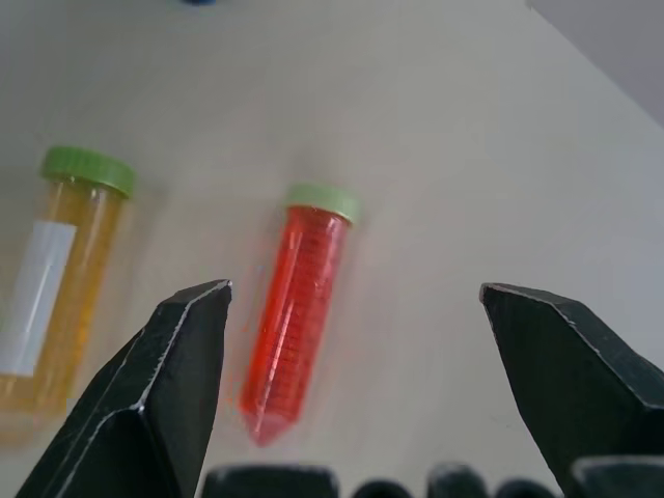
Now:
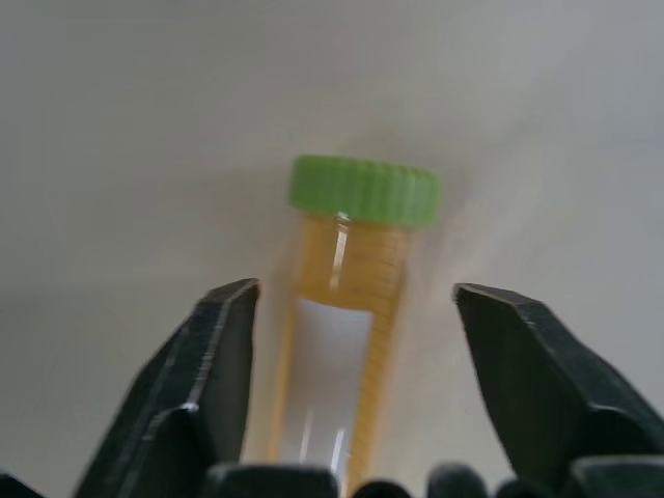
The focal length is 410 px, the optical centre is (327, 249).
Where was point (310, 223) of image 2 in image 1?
[48, 197]
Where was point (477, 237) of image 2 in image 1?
[173, 227]
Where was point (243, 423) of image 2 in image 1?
on the gripper
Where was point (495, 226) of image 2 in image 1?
[185, 222]
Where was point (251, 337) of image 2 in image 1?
on the gripper
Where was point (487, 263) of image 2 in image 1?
[178, 243]
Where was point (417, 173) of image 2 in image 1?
[114, 171]
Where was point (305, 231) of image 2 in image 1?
[46, 204]
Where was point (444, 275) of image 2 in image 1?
[148, 248]
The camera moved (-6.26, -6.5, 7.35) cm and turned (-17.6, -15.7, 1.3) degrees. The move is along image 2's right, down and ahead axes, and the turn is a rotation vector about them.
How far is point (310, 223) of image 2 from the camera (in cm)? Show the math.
Match in image 1: (48, 197)
Lens distortion: small
Without the rotation = (48, 197) rotated by (17.6, 15.7, -1.3) degrees = (173, 81)
Parallax in y = 81 - 223 = -142 px
Pixels from centre = 81 - 249 = -168 px
Depth = (focal length · move down - pixels from centre · move ahead) / parallax = (410 · (-6.5) - (-168) · 7.35) / (-142) = (-2665 - (-1234.8)) / (-142) = -1430.2 / (-142) = 10.1 cm
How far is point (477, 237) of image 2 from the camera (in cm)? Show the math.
Match in image 1: (173, 227)
Lens distortion: small
Without the rotation = (173, 227) rotated by (17.6, 15.7, -1.3) degrees = (285, 102)
Parallax in x = 285 - 477 = -192 px
Pixels from centre = 285 - 327 = -42 px
Depth = (focal length · move right - pixels from centre · move ahead) / parallax = (410 · (-6.26) - (-42) · 7.35) / (-192) = (-2566.6 - (-308.7)) / (-192) = -2257.9 / (-192) = 11.8 cm
